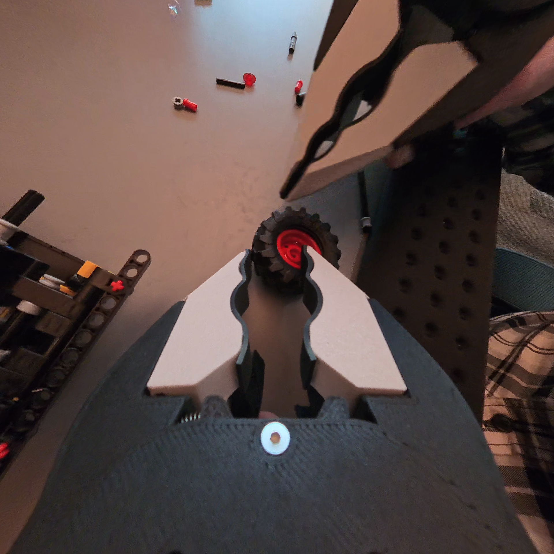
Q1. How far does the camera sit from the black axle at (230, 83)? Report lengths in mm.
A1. 197 mm.

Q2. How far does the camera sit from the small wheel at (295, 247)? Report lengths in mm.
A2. 144 mm.

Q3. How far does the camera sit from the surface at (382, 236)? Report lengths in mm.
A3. 172 mm.

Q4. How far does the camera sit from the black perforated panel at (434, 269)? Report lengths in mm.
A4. 167 mm.

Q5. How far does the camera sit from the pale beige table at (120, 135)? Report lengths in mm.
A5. 169 mm.

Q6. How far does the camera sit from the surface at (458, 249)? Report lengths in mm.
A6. 175 mm.

